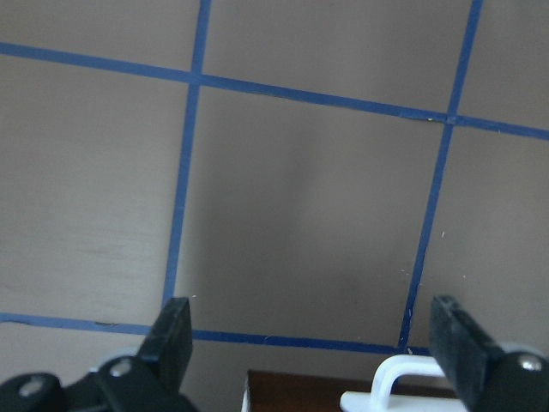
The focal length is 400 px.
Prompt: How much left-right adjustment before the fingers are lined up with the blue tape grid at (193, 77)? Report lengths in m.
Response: 0.094 m left.

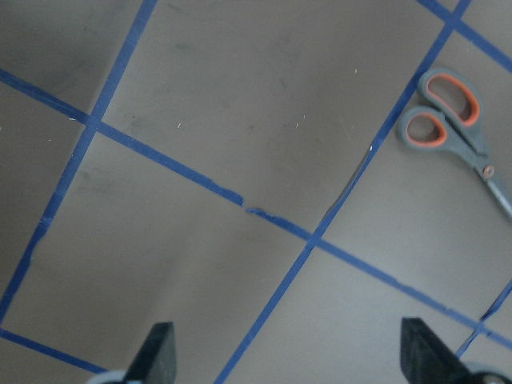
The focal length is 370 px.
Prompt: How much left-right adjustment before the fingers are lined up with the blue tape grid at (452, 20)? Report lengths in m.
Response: 0.163 m right.

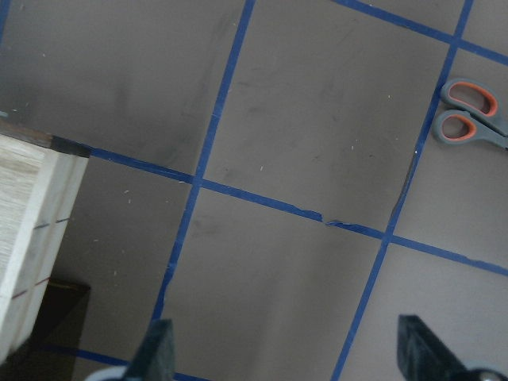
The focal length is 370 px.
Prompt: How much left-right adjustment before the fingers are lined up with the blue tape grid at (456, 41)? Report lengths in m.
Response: 0.215 m right.

